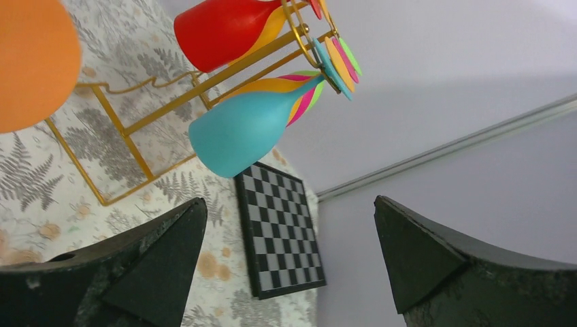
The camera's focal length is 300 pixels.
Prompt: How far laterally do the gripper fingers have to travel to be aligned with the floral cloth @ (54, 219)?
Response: Left 273 millimetres.

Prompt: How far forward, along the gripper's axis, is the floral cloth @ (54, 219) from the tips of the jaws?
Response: 87 millimetres.

